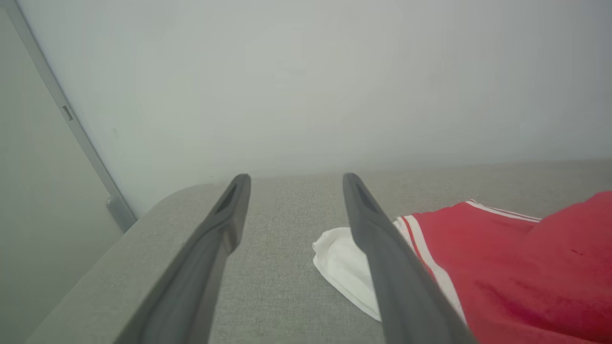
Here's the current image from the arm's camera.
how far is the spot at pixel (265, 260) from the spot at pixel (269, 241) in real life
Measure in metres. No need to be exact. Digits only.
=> 0.03
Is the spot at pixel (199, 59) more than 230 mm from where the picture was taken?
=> Yep
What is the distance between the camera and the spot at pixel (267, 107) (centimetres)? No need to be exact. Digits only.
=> 53
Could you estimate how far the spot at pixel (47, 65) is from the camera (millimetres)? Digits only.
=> 515
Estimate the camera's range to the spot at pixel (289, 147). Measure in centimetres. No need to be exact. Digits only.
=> 57
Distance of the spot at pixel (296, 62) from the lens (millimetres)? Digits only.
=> 477
